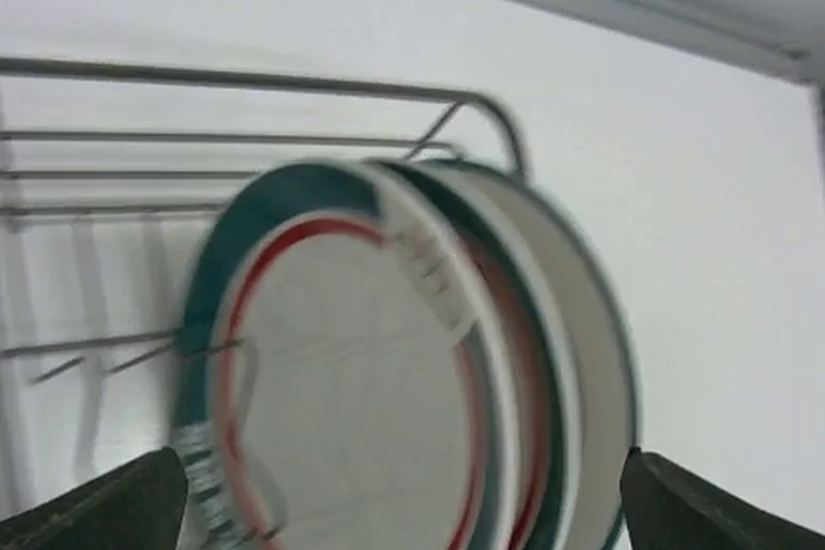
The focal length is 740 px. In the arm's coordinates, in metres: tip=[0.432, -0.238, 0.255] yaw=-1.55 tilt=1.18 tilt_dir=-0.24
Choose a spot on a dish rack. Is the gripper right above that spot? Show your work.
Dish rack: pixel (51, 225)
Where the gripper would land: (146, 518)
Gap right in the image ≈ -0.055 m
Gap up in the image ≈ 0.134 m
Image right, in the arm's axes = (cos(yaw), sin(yaw)) = (cos(-1.55), sin(-1.55)) = (0.021, -1.000)
Image up, in the arm's axes = (-sin(yaw), cos(yaw)) = (1.000, 0.021)
Move = gap right × image right + gap up × image up = -0.055 × (0.021, -1.000) + 0.134 × (1.000, 0.021) = (0.133, 0.058) m
Goal = tip + move = (0.432, -0.238) + (0.133, 0.058) = (0.565, -0.180) m
Distance to move = √(0.133² + 0.058²) = 0.145 m
Lined up (within 0.02 m)? 0.145 ≥ 0.02, so no
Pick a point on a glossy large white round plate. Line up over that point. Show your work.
Glossy large white round plate: pixel (289, 332)
Where the gripper would land: (146, 518)
Gap right in the image ≈ 0.028 m
Gap up in the image ≈ 0.068 m
Image right, in the arm's axes = (cos(yaw), sin(yaw)) = (cos(-1.55), sin(-1.55)) = (0.021, -1.000)
Image up, in the arm's axes = (-sin(yaw), cos(yaw)) = (1.000, 0.021)
Move = gap right × image right + gap up × image up = 0.028 × (0.021, -1.000) + 0.068 × (1.000, 0.021) = (0.069, -0.027) m
Goal = tip + move = (0.432, -0.238) + (0.069, -0.027) = (0.501, -0.265) m
Distance to move = √(0.069² + (-0.027)²) = 0.074 m
Lined up before the move (within 0.02 m)? 0.074 ≥ 0.02, so no
